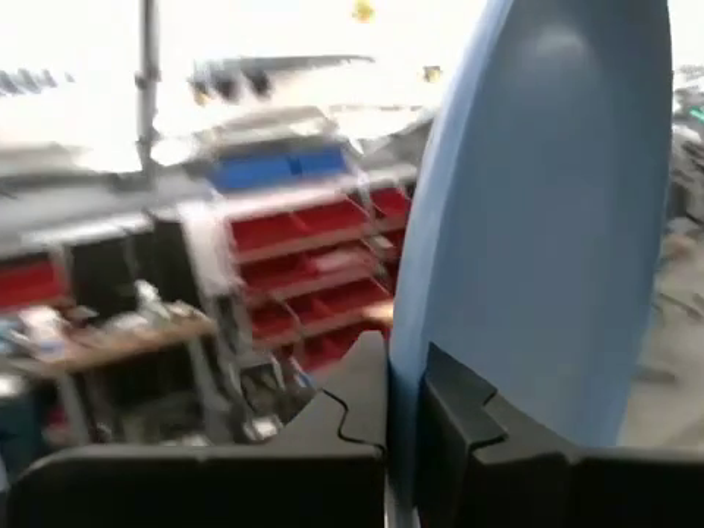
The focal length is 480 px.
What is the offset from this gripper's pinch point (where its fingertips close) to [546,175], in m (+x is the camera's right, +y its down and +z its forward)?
(0.048, -0.045, 0.031)

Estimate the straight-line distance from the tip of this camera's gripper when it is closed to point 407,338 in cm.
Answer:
2.6

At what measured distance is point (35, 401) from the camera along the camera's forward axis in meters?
1.933

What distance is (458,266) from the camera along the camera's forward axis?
0.124 m

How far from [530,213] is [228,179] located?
11.517ft

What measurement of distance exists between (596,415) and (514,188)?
0.097 m

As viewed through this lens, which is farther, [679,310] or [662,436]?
[679,310]

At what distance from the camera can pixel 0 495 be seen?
5.961ft

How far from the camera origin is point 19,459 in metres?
1.868

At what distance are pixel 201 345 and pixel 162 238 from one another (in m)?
1.675

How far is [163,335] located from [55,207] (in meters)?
2.262

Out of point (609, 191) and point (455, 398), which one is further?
point (609, 191)

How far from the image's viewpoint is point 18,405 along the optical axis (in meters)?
1.845

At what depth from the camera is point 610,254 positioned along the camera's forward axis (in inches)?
6.60

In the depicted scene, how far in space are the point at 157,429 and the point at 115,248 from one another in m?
1.552

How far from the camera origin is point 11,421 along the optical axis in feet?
6.043

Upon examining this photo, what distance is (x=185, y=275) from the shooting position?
3681 millimetres

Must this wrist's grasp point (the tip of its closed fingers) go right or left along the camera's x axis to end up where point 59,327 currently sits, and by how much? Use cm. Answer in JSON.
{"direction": "left", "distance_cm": 128.8}

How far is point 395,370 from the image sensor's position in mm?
86

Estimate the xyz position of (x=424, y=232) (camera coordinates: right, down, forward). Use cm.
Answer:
(1.3, -0.6, 8.4)

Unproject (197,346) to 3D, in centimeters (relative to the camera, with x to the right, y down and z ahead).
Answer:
(-75.2, 40.2, 227.8)

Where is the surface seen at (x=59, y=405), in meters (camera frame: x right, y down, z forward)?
(-1.357, 0.655, 2.153)

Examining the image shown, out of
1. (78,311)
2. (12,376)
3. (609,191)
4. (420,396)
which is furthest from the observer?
(78,311)

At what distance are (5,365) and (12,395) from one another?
144mm

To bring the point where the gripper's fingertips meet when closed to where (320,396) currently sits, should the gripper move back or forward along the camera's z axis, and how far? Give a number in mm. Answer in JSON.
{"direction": "back", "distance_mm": 38}

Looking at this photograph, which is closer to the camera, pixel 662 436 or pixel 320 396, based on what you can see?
pixel 320 396

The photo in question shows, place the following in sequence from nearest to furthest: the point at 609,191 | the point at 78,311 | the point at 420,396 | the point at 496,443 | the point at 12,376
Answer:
the point at 496,443
the point at 420,396
the point at 609,191
the point at 12,376
the point at 78,311
